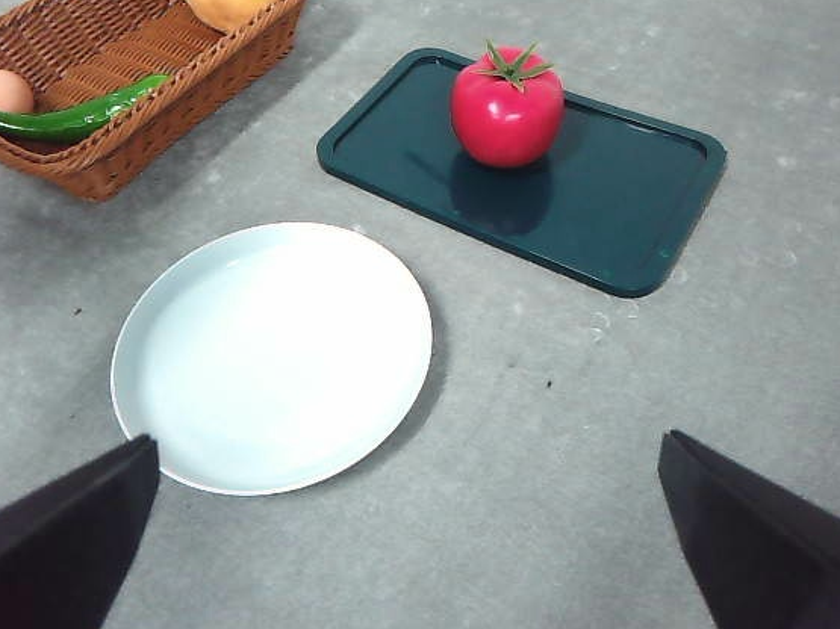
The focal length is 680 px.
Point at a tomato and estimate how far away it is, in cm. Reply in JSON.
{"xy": [509, 96], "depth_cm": 44.3}
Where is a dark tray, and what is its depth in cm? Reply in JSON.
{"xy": [606, 209], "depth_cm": 46.5}
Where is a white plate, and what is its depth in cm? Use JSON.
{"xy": [273, 354], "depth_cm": 40.8}
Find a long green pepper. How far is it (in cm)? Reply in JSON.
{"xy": [65, 126], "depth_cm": 49.8}
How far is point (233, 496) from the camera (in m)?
0.36
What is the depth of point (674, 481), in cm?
11.6
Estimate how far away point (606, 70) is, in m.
0.56
